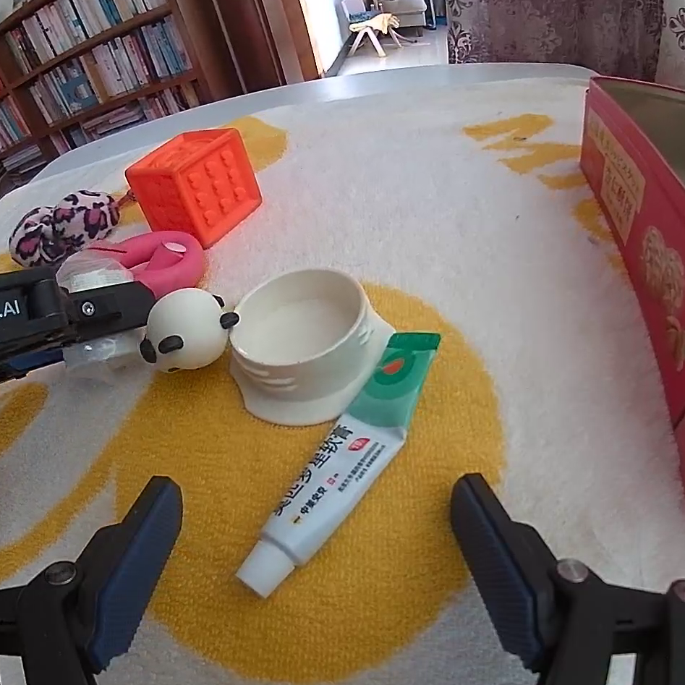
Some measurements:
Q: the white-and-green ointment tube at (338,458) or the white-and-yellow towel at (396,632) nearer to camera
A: the white-and-yellow towel
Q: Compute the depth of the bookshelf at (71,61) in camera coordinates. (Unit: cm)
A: 112.0 cm
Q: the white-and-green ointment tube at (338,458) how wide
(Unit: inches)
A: 0.8 in
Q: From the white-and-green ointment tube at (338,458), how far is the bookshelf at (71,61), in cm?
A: 172.1 cm
